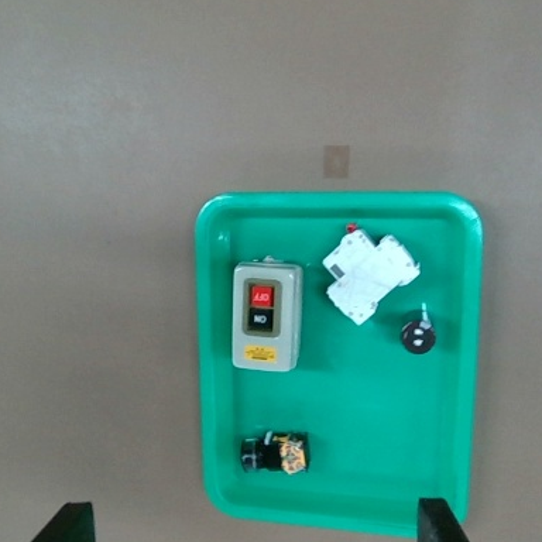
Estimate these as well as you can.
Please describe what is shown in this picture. A green tray holding a grey switch box with red and black buttons, a white electrical component and two small dark parts rests on a plain brownish surface.
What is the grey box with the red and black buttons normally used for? Switching electrical equipment on and off
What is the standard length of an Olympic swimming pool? A standard Olympic swimming pool is 50 metres long.
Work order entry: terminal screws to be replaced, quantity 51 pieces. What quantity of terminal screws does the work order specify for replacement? The work order specifies 51 pieces.
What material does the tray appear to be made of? Plastic
Approach-axis distance from fingertips to the green tray near x=459, y=426, please. I need it in millimetres. Format: JSON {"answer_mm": 327}
